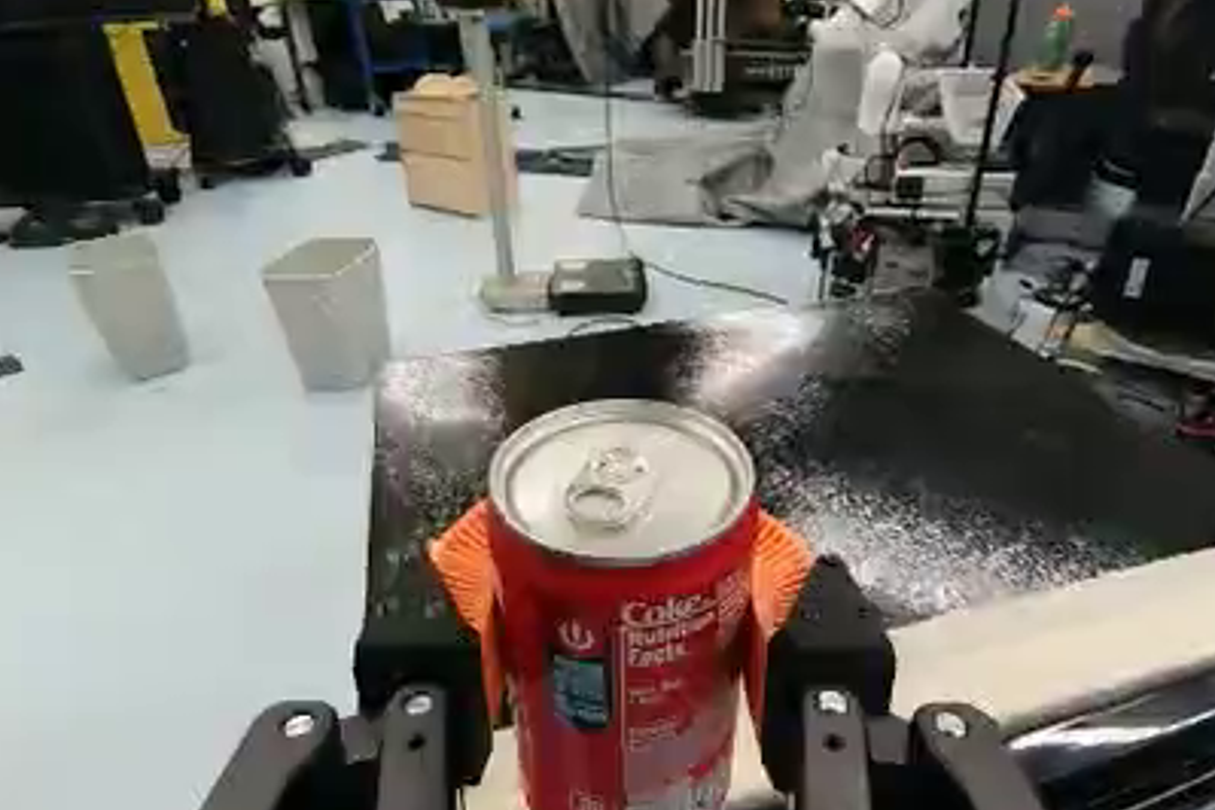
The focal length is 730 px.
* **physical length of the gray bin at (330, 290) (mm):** 432
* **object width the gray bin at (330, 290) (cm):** 28.4
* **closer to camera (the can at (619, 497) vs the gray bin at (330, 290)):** can
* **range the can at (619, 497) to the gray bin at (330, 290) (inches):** 79.6
